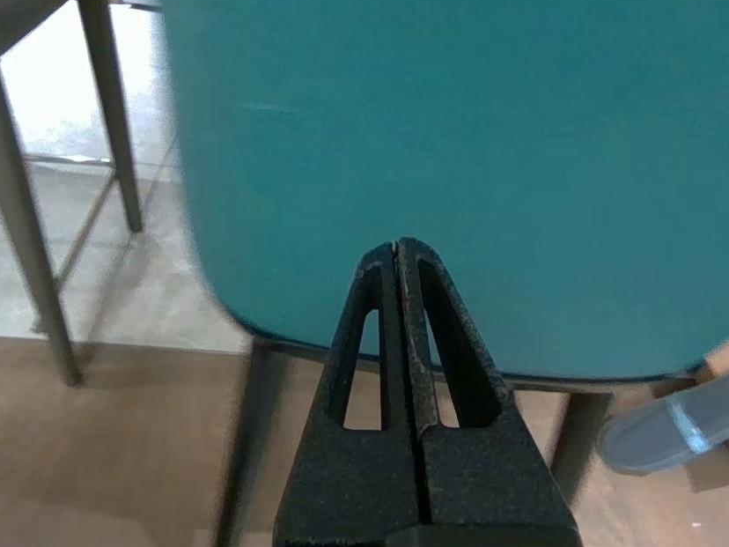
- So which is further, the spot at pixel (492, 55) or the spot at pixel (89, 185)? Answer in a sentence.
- The spot at pixel (89, 185) is the farther one.
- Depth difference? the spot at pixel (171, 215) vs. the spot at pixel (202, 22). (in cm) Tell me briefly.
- 110.6 centimetres.
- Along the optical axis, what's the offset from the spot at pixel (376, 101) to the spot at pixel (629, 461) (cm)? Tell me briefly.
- By about 72.7 centimetres.
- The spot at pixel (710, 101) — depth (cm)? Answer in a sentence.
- I'd estimate 20.0 centimetres.
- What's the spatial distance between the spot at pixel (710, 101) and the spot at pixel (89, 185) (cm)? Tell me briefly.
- Approximately 139.5 centimetres.
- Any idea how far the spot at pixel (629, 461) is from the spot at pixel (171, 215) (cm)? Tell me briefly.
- Estimated: 105.5 centimetres.
